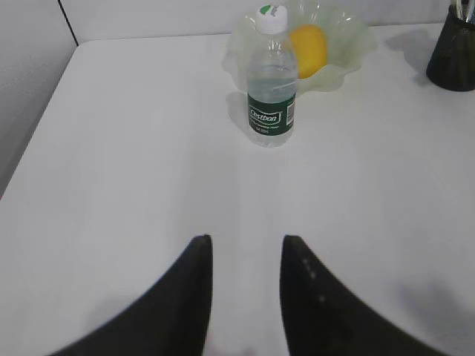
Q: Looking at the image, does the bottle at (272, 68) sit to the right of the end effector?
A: yes
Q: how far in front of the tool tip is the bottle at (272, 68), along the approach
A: 305 millimetres
